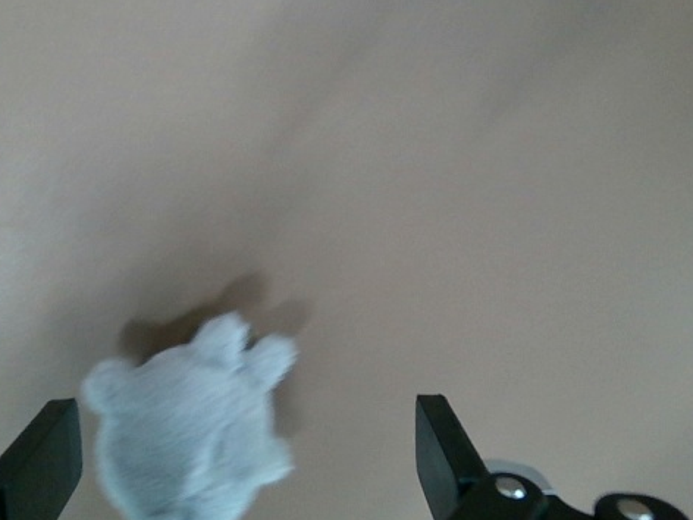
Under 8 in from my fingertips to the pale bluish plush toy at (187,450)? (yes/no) yes
